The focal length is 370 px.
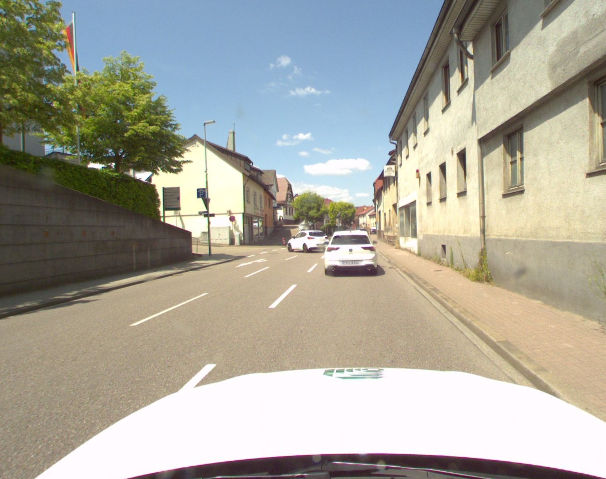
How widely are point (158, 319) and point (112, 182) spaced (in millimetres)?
13715

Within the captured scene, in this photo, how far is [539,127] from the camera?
5.78 meters

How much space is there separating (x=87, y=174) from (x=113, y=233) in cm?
375

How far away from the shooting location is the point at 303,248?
24.7 m

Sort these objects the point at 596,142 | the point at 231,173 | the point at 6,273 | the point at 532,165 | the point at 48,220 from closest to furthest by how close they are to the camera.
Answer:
the point at 596,142 < the point at 532,165 < the point at 6,273 < the point at 48,220 < the point at 231,173

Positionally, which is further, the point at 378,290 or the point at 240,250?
the point at 240,250

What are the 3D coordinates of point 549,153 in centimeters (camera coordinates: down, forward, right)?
(-135, 549, 394)

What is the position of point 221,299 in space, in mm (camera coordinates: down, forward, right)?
(1261, 8340, -1690)

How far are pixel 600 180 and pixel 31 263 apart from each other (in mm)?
13432

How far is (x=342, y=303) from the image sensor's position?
24.5 ft

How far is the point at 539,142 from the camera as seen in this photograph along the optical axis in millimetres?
5799

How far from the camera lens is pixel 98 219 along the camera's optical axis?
14.2 metres

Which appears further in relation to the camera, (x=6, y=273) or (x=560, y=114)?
(x=6, y=273)

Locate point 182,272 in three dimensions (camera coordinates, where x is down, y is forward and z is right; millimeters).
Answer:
(1287, 15954, -4768)

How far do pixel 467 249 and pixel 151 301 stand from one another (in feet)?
26.0

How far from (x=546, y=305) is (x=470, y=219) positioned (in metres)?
4.28

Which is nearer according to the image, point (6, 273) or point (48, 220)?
point (6, 273)

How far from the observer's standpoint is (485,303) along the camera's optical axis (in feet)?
20.3

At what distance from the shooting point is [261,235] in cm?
4800

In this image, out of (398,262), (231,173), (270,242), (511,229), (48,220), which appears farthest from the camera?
(270,242)

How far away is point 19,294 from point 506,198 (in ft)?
40.2

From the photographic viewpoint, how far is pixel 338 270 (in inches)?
459

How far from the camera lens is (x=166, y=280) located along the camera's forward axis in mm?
13308
